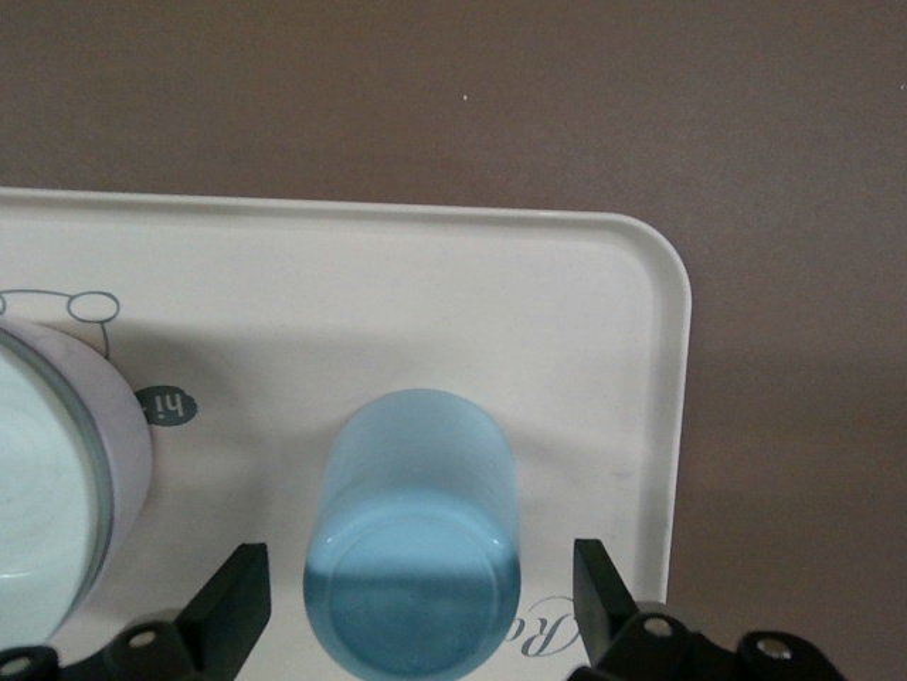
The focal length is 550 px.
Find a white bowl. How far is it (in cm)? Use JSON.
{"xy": [74, 429], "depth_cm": 15.5}
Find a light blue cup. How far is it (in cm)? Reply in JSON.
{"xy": [411, 563], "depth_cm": 13.1}
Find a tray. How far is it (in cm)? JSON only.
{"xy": [252, 318], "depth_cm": 20.8}
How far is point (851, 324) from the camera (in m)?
0.225
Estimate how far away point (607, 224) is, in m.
0.211
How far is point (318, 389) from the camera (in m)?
0.213
